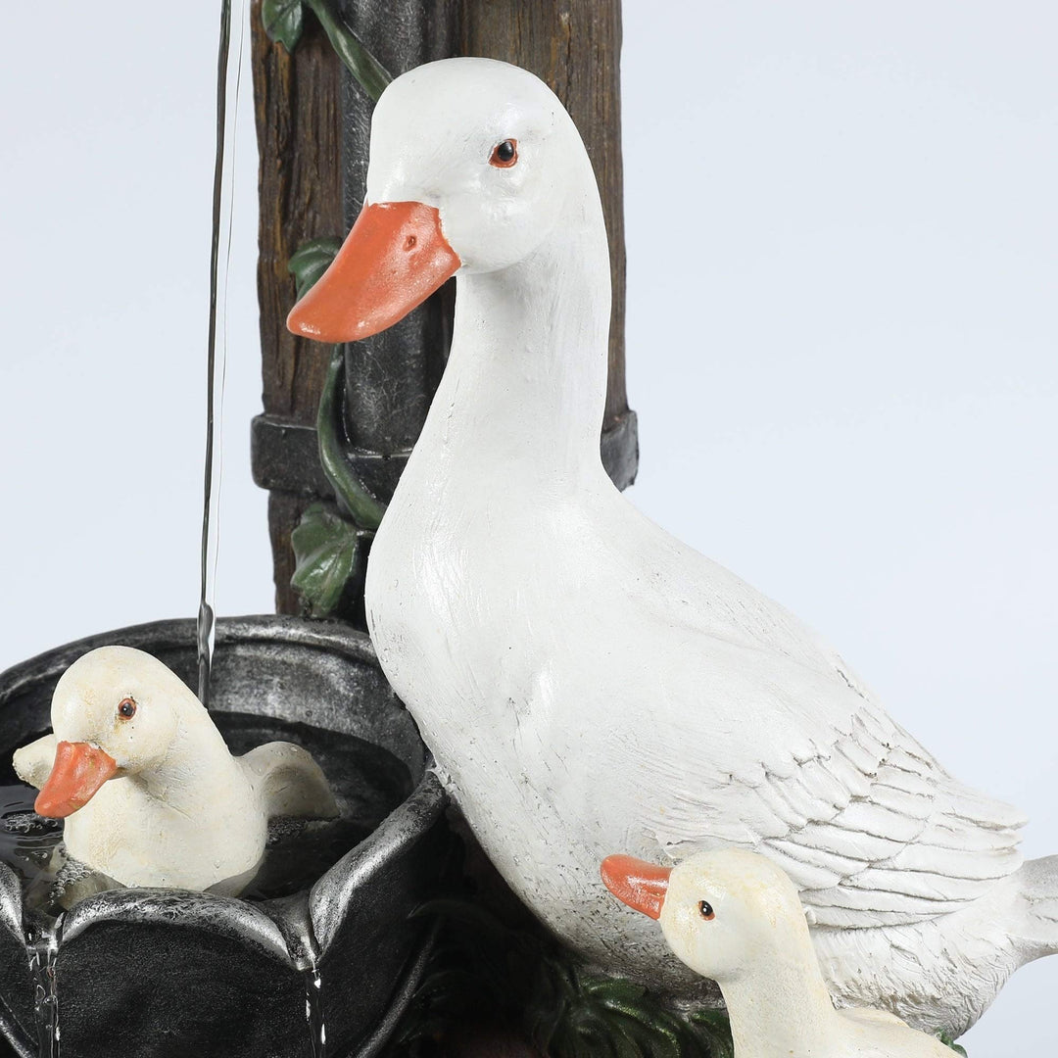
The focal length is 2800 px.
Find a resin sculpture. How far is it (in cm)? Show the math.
Pixel: (160, 777)
Opposite edges: (52, 726), (334, 815)
Span in the image = √((334 − 52)² + (815 − 726)²) = 296 px
Actual span ≈ 7.4 cm
Distance from the camera = focal length × actual span ÷ span in the image = 2800 × 7.4 ÷ 296 = 70.0 cm
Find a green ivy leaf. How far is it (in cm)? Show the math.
Pixel: (325, 557)
Opposite edges: (320, 616), (328, 509)
Span in the image = √((328 − 320)² + (616 − 509)²) = 107 px
Actual span ≈ 3.2 cm
Distance from the camera = focal length × actual span ÷ span in the image = 2800 × 3.2 ÷ 107 = 83.7 cm
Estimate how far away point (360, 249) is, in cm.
64.4
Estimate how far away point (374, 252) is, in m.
0.642
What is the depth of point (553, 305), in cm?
67.8
